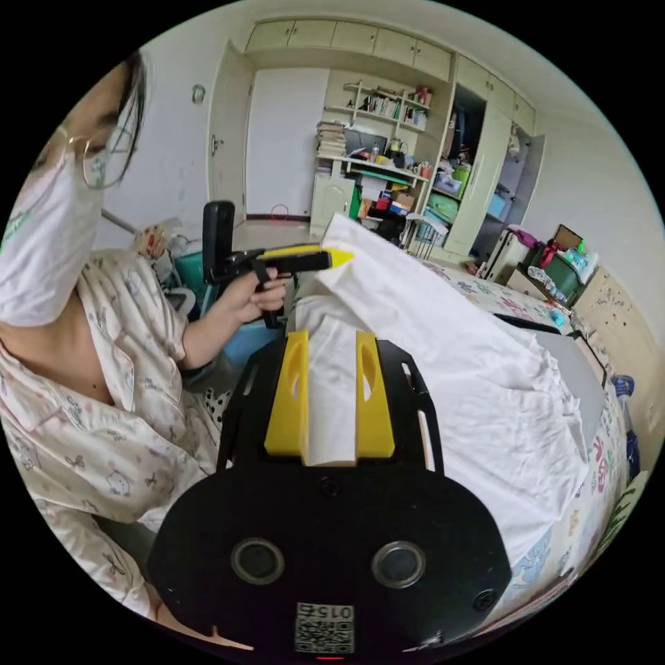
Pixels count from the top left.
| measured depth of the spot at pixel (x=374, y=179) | 87 inches |
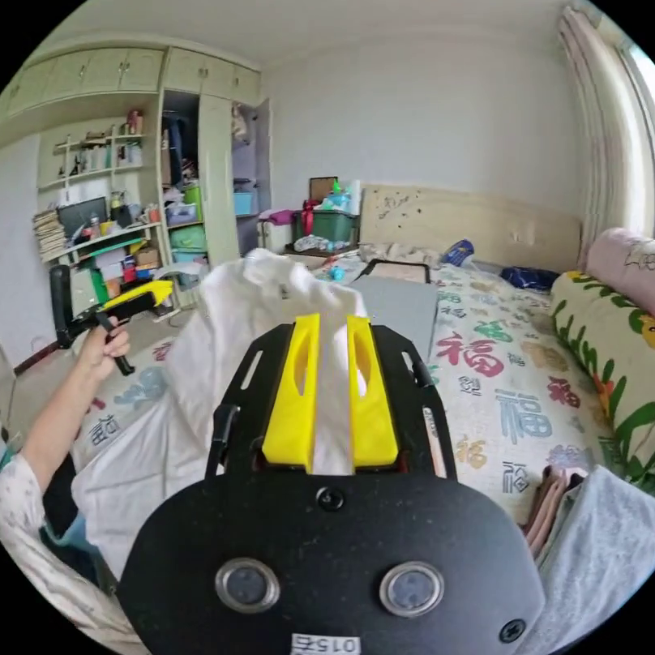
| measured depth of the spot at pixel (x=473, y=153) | 63 inches |
